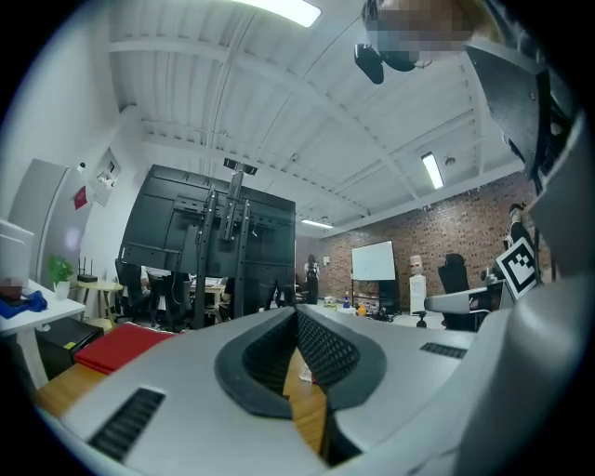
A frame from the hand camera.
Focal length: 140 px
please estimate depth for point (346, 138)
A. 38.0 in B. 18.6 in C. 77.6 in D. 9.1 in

C.

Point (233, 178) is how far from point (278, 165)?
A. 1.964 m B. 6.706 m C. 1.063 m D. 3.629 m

A.

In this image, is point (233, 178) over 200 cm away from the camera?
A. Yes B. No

B.

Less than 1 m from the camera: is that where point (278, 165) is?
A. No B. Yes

A.

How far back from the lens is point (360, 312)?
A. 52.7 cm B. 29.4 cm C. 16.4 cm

A.

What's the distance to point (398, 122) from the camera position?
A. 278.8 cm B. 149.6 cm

B.

